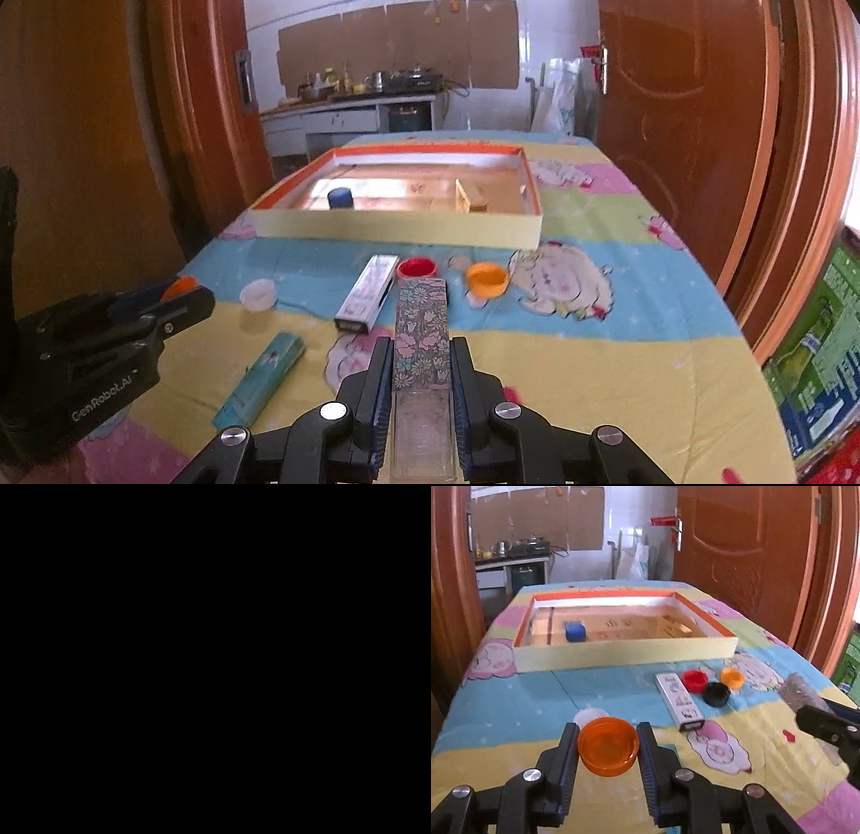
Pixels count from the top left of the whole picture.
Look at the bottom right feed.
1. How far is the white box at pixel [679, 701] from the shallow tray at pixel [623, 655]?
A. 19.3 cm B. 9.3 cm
B
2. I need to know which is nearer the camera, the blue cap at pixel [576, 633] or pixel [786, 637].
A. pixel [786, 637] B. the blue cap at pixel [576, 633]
B
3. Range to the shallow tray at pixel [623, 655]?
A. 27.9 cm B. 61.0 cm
A
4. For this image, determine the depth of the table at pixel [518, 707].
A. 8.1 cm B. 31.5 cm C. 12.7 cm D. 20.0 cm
D
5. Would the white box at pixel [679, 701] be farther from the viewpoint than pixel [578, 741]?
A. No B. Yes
B
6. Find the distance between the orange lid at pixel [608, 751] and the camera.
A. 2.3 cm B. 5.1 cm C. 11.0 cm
C
